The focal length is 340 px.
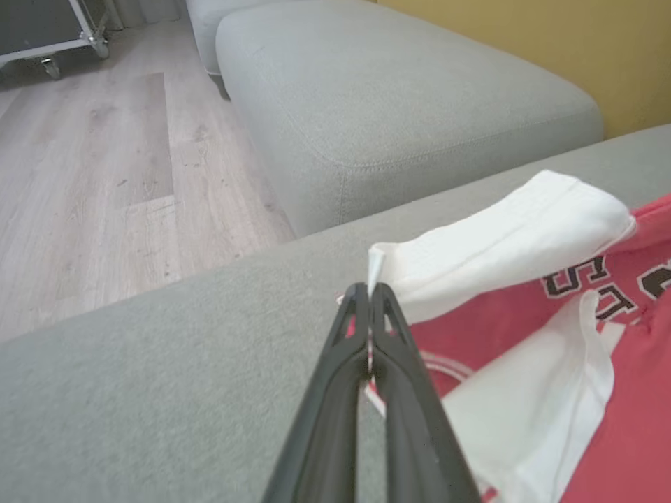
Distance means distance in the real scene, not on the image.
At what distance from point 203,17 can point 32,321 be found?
119.7 cm

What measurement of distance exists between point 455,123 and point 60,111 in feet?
5.918

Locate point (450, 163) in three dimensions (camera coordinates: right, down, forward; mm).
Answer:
(168, -129, 491)

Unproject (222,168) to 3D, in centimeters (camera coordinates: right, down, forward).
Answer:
(-35.6, -26.3, 113.2)

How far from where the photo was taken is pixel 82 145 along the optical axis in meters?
1.319

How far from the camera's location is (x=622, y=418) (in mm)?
153

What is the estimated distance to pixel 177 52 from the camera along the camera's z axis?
2.093 m

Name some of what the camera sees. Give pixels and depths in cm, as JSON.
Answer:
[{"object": "wheeled case", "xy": [12, 28], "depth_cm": 171.2}, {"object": "wood floor", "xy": [61, 175], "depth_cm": 117.7}, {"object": "yellow wall", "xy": [584, 49], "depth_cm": 61.6}]

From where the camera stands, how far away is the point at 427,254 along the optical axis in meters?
0.141

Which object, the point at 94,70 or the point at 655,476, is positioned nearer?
the point at 655,476

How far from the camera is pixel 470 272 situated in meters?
0.135

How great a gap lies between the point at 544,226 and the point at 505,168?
0.438m

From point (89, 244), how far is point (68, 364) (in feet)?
2.642

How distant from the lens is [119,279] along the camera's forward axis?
0.819 m

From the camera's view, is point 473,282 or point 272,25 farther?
point 272,25

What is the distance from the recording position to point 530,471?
143mm

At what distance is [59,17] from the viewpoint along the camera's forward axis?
5.749ft

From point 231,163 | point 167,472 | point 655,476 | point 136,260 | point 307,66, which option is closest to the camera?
point 655,476
